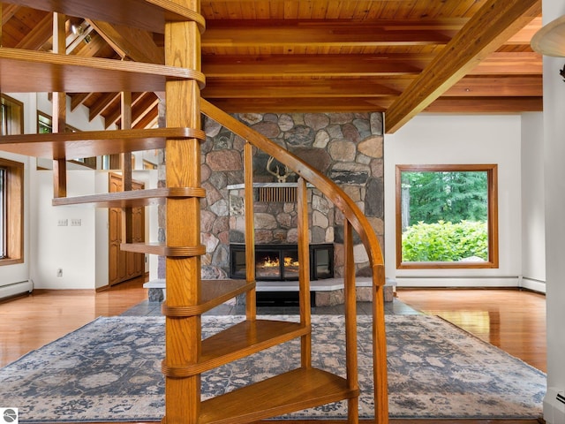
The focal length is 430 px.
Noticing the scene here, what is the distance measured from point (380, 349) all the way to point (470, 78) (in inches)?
190

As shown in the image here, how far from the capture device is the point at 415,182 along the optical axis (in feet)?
22.7

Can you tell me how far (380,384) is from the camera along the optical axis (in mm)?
1530

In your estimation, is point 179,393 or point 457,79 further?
point 457,79

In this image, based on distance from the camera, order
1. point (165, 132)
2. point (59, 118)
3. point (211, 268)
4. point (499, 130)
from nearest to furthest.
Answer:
point (165, 132) → point (59, 118) → point (211, 268) → point (499, 130)

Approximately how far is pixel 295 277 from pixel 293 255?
28 centimetres

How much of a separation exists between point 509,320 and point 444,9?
10.4 feet

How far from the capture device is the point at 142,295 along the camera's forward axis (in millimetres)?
6418

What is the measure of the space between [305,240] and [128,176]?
3.58 ft

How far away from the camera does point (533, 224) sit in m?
6.41

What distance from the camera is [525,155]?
21.7 ft

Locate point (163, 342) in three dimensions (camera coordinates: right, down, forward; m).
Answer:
(-1.03, 1.13, 3.69)

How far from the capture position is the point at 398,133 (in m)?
6.79

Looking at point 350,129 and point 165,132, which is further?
point 350,129

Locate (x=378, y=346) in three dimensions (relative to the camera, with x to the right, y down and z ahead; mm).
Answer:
(344, 484, 1529)

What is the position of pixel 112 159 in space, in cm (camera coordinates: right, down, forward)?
(-353, -109, 884)

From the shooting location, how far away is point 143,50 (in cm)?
394

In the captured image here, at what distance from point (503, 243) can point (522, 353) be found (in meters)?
3.75

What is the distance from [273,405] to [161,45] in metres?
3.86

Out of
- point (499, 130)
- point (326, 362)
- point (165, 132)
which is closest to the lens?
point (165, 132)

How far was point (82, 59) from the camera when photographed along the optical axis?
1267 mm

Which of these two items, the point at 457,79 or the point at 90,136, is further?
the point at 457,79

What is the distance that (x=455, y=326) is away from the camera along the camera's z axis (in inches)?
165
